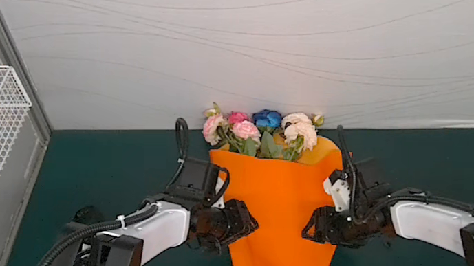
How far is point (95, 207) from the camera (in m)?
1.073
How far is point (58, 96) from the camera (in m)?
1.191
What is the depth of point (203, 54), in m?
1.093
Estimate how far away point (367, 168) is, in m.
0.855
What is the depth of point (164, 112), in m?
1.221
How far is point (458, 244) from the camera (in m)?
0.594
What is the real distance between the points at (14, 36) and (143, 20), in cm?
28.0
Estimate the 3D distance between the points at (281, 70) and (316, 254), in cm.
42.6
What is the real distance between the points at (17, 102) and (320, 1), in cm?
58.9
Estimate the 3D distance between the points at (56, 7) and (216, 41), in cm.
32.6
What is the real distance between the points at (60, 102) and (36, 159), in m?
0.153
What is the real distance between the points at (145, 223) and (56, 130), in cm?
73.0
